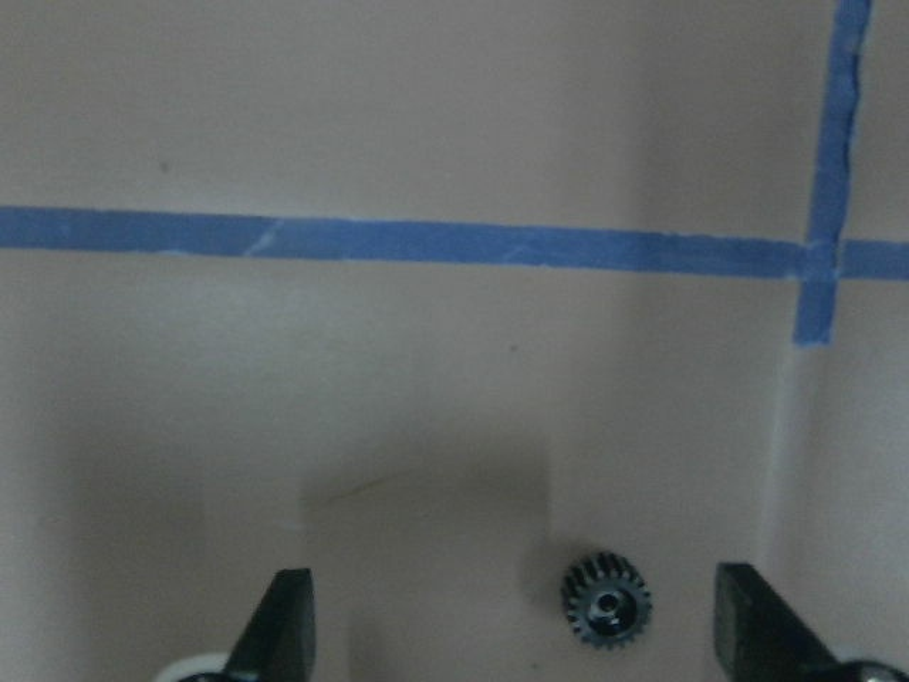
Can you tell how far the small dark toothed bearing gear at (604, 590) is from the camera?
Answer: 0.169 m or so.
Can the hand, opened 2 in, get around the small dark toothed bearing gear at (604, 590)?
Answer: Yes
